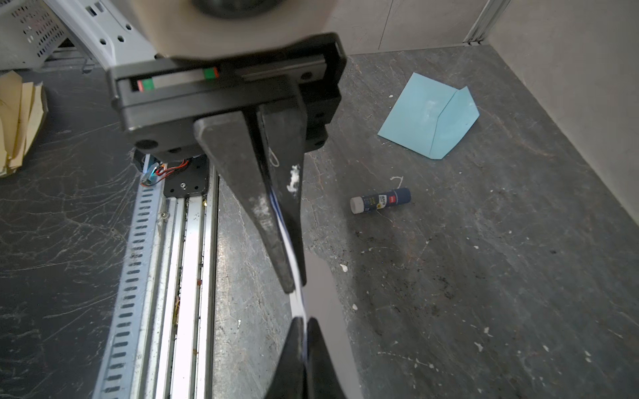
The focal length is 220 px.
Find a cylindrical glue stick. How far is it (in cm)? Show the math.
Location: (369, 202)
Endpoints: (350, 206), (410, 194)
Size in pixels = sqrt((410 - 350)^2 + (206 - 194)^2) = 61 px
Actual size ≈ 10.3 cm
Distance = focal length * actual size / size in pixels = 220 * 10.3 / 61 = 37.1 cm
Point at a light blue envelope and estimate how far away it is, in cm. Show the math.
Location: (433, 114)
Endpoints: (399, 97), (464, 135)
Size in pixels = sqrt((464 - 399)^2 + (135 - 97)^2) = 75 px
Actual size ≈ 15.3 cm
Distance = focal length * actual size / size in pixels = 220 * 15.3 / 75 = 44.9 cm
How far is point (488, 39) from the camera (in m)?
0.627
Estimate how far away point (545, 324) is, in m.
0.312
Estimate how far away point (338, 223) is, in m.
0.370
